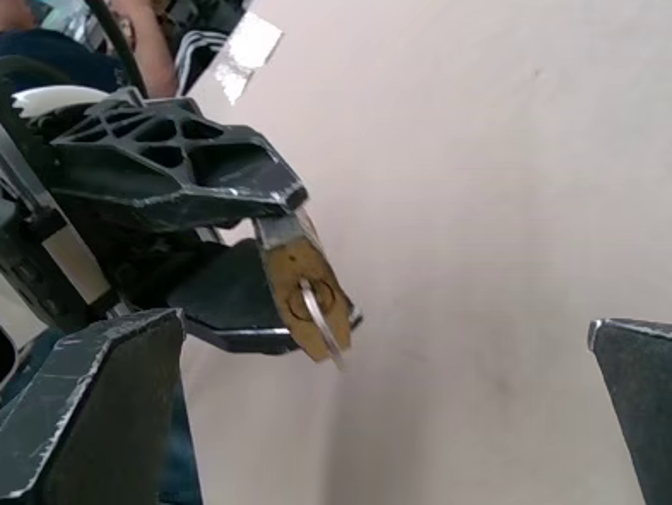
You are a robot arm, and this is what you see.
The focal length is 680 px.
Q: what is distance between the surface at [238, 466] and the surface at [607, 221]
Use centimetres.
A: About 17.2 cm
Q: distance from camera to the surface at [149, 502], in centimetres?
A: About 8.2 cm
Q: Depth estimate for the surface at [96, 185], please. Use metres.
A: About 0.147 m
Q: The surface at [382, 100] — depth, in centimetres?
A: About 33.3 cm
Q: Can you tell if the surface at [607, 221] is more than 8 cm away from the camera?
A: Yep
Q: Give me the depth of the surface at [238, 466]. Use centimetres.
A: About 27.1 cm
